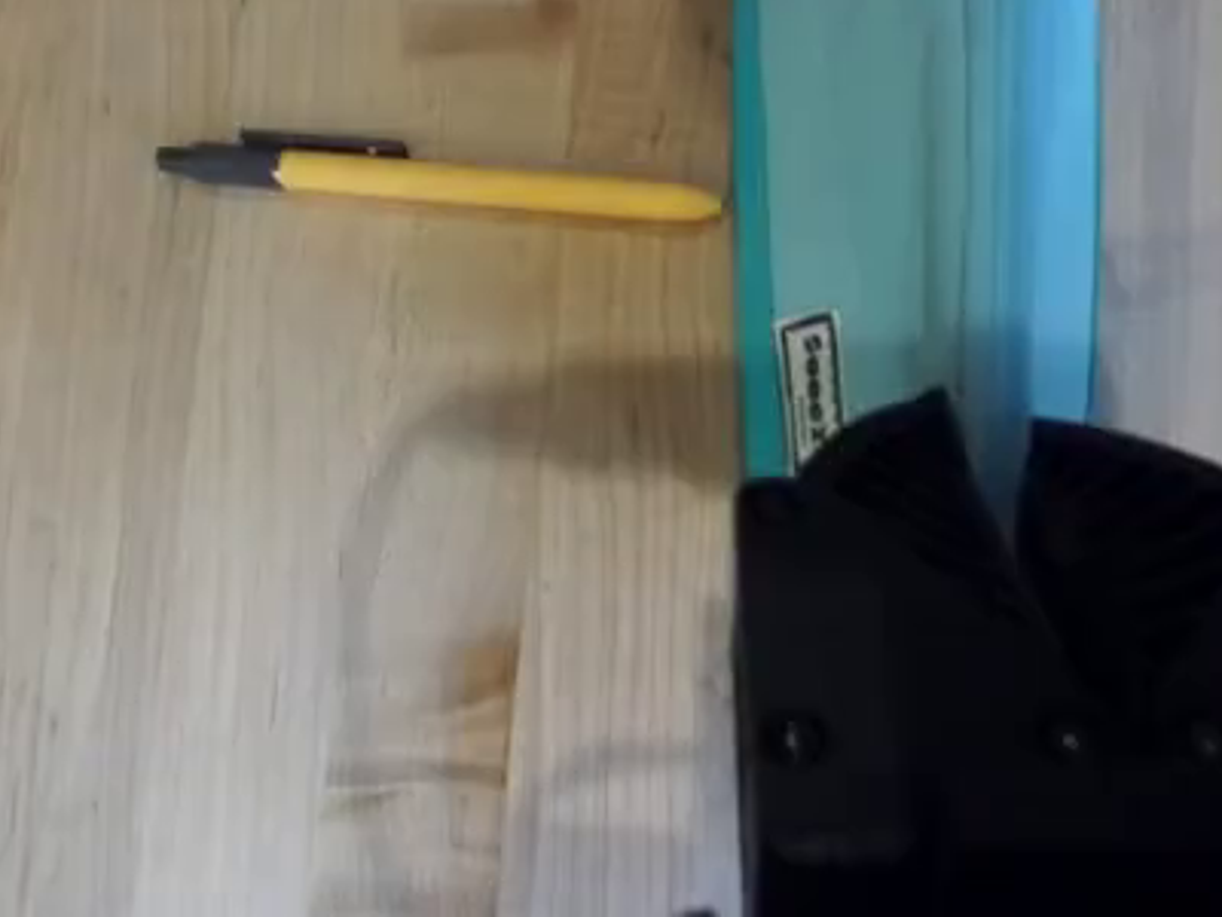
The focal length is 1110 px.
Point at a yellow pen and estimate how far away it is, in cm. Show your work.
Pixel: (276, 163)
Endpoints: (160, 150), (717, 199)
Apparent size = sqrt((717 - 160)**2 + (199 - 150)**2) = 559 px
Real size ~ 14.6 cm
Depth = focal length * real size / apparent size = 1110 * 14.6 / 559 = 29.0 cm
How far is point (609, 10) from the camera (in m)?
0.295
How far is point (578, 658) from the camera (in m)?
0.278
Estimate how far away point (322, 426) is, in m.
0.287
